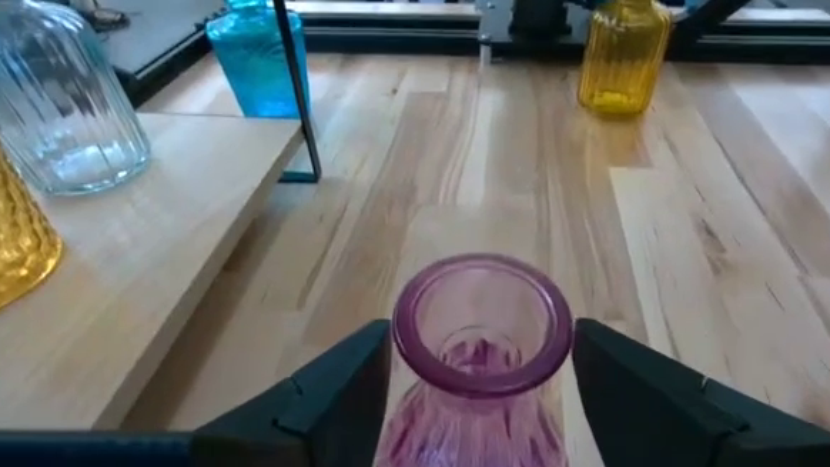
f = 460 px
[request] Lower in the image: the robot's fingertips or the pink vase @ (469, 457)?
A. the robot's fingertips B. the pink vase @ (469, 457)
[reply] B. the pink vase @ (469, 457)
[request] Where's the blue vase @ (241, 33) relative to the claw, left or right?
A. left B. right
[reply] A. left
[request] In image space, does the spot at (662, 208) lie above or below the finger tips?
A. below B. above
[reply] B. above
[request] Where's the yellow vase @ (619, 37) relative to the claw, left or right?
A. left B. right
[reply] B. right
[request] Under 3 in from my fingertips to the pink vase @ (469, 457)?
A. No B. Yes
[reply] B. Yes
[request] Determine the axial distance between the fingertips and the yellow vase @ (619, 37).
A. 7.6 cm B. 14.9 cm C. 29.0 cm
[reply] C. 29.0 cm
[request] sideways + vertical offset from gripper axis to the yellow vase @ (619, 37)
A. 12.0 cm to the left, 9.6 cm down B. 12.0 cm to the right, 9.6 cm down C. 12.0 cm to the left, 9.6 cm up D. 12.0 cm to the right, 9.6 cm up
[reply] D. 12.0 cm to the right, 9.6 cm up
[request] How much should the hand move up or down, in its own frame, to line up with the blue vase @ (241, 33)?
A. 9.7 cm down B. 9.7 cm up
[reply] B. 9.7 cm up
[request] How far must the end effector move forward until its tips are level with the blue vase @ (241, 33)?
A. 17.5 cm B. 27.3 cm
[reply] B. 27.3 cm
